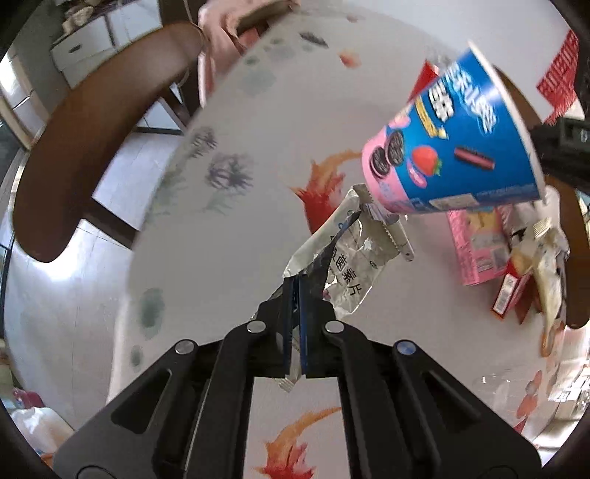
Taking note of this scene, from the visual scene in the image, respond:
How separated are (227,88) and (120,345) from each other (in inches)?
13.21

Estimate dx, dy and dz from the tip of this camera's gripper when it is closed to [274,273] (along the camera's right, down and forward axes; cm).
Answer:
(-1.7, -0.1, 4.9)

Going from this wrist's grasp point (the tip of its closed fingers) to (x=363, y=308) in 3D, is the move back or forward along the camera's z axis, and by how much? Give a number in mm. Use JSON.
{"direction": "forward", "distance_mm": 44}

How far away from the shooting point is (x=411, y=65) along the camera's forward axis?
366mm

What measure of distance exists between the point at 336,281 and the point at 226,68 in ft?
1.489

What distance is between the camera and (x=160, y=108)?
3.029 feet

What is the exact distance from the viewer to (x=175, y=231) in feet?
0.609

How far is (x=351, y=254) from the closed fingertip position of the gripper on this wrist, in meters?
0.042

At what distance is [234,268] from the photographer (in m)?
0.179

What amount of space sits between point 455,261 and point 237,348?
0.232 m

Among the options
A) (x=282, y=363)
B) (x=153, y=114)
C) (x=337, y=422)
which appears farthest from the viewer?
(x=153, y=114)

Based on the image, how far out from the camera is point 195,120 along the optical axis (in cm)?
23.6

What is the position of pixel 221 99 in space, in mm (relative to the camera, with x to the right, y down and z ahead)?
(-98, -175, 251)

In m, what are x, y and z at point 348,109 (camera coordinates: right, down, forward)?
(0.069, -0.159, 0.260)

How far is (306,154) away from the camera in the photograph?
22.5cm

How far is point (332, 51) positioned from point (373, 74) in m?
0.099

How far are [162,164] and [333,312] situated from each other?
1259mm

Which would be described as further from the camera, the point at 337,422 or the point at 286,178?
the point at 286,178

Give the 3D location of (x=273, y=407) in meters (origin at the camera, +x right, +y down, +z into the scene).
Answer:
(-0.018, 0.139, 0.140)

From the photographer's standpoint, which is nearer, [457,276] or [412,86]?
[457,276]

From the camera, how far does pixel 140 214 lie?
0.920m

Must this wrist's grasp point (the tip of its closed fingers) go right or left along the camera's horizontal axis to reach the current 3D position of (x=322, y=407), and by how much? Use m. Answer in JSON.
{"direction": "right", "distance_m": 0.022}

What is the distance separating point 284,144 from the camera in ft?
0.747

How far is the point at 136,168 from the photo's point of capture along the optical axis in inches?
39.83

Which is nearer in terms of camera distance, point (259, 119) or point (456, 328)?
point (456, 328)

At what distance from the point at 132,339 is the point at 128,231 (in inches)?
9.86

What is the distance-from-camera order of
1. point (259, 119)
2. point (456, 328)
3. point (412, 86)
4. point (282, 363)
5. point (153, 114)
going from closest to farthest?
1. point (282, 363)
2. point (456, 328)
3. point (259, 119)
4. point (412, 86)
5. point (153, 114)
